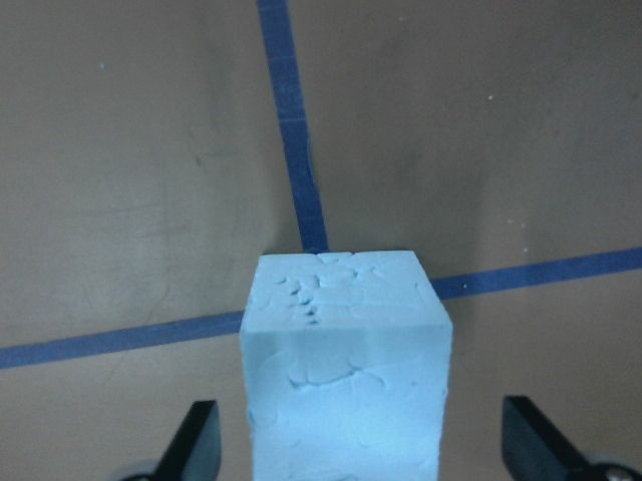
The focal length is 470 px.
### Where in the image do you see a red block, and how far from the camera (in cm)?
not visible

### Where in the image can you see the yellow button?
not found

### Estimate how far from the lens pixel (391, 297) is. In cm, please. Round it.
15

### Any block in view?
yes

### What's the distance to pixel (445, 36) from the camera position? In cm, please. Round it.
16

